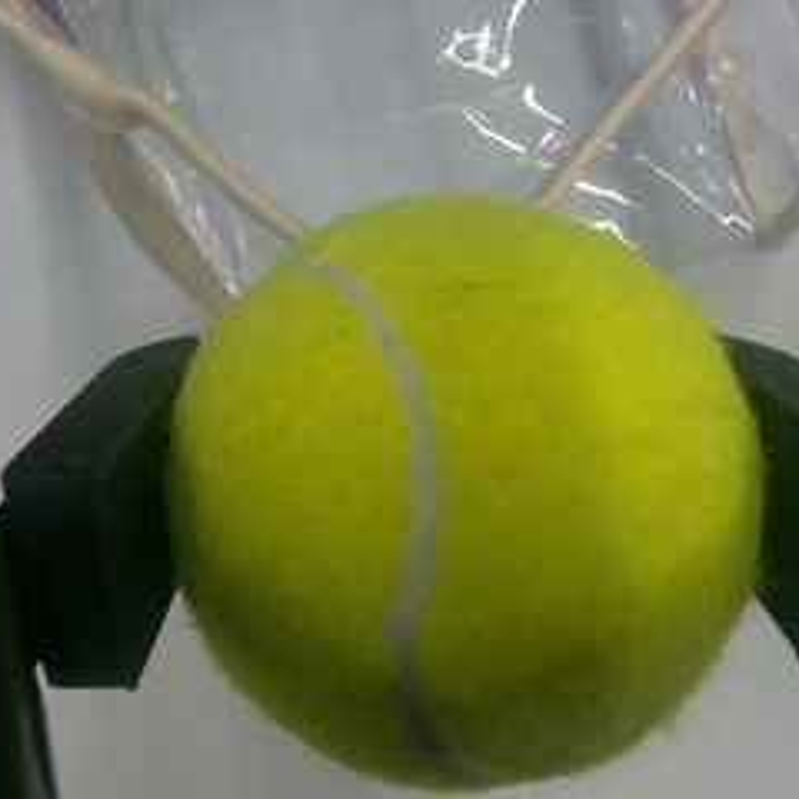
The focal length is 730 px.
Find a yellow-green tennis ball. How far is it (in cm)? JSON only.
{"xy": [467, 477], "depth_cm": 6.7}
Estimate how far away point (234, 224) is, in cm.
33.5
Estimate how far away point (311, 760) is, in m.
0.304
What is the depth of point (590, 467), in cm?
6.8
